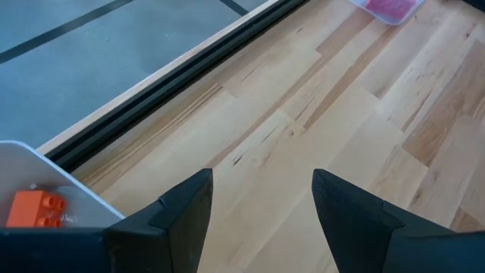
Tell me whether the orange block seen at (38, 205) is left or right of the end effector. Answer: It's left for the orange block seen at (38, 205).
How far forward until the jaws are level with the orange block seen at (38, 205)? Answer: 2.7in forward.
